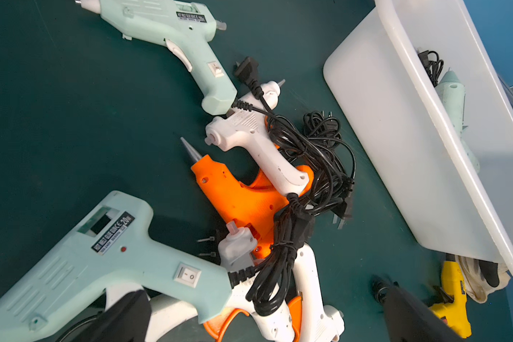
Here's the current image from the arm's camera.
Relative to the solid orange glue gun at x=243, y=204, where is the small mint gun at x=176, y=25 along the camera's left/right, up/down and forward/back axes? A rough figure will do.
left 6cm, up 15cm, back 0cm
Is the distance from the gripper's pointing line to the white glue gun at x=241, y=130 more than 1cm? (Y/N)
Y
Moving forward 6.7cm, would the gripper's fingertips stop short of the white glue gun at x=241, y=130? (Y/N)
Y
